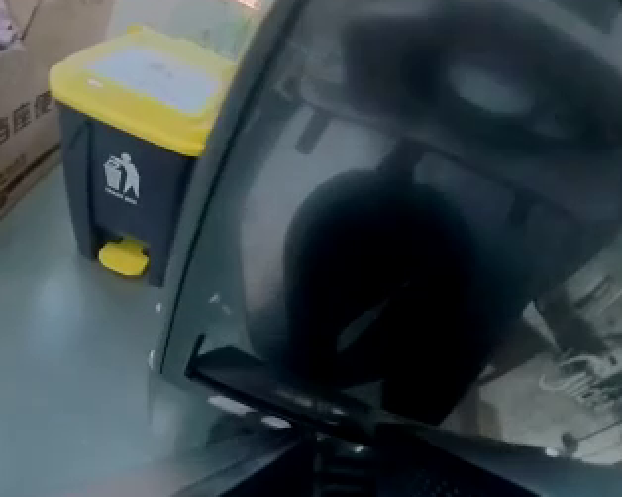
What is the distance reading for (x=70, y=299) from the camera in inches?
25.70

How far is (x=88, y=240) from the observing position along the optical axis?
686 mm

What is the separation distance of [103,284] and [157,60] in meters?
0.563

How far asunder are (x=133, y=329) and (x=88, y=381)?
0.170 metres

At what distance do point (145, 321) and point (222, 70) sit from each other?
64.4cm

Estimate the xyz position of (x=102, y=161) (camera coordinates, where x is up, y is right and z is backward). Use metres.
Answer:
(0.173, -0.398, -0.511)

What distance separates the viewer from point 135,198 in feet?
1.919

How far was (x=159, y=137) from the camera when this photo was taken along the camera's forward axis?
45.1 centimetres

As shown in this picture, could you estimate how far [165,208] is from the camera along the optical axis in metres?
0.594

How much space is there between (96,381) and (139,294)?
0.851ft

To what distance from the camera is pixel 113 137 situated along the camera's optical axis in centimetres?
46.7

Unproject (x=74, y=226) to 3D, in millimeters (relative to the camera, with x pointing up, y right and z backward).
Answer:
(68, -603, -667)

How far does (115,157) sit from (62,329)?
44.2 centimetres

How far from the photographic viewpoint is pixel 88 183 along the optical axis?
0.548 m

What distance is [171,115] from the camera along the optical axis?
1.486ft

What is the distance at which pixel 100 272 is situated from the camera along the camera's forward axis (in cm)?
73.8

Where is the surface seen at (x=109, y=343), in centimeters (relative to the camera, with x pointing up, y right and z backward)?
(-22.1, -49.7, -64.1)
